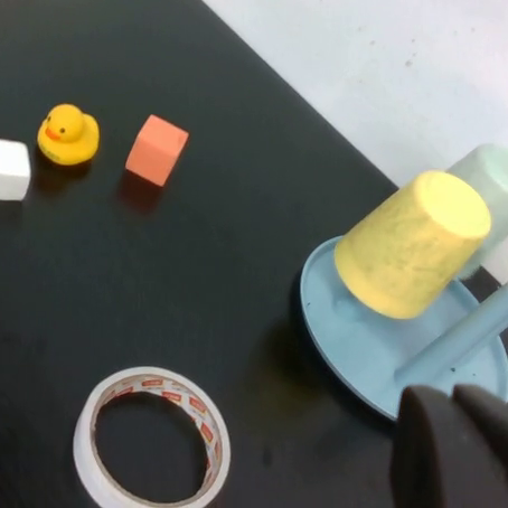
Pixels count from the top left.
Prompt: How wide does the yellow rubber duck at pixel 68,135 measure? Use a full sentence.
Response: To fit around the yellow rubber duck at pixel 68,135, the fingers should spread 1.7 in.

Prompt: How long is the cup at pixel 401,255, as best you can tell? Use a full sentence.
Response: Taking its longest dimension, the cup at pixel 401,255 measures about 3.8 in.

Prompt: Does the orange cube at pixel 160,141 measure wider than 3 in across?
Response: no

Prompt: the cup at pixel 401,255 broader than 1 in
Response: yes

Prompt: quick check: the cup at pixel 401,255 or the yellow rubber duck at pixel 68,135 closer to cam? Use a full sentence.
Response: From the camera's viewpoint, the closer of the cup at pixel 401,255 and the yellow rubber duck at pixel 68,135 is the cup.

